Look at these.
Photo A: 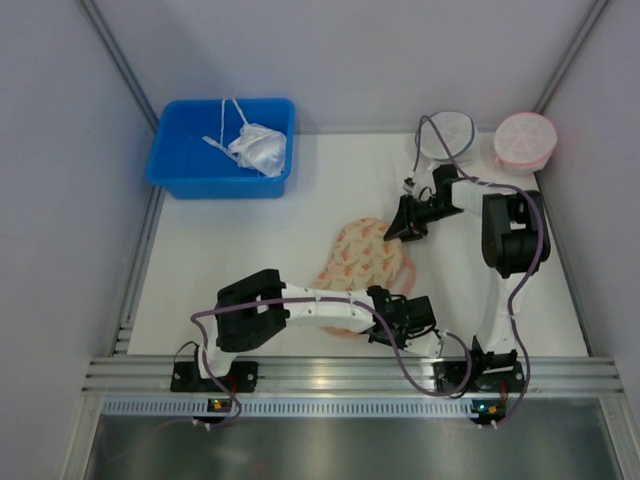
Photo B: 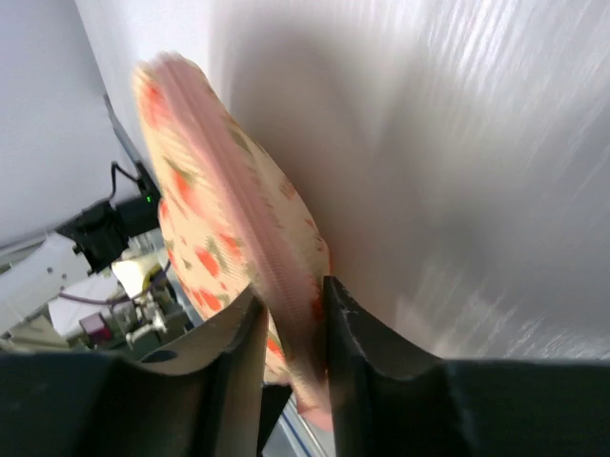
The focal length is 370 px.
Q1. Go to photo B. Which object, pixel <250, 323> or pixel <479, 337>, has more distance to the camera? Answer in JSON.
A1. {"estimate": "pixel <479, 337>"}

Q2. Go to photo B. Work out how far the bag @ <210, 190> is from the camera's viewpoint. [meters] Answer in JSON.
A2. {"estimate_m": 0.114}

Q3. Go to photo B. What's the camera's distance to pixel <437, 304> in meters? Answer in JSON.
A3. {"estimate_m": 0.134}

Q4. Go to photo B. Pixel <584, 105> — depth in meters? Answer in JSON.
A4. {"estimate_m": 0.072}

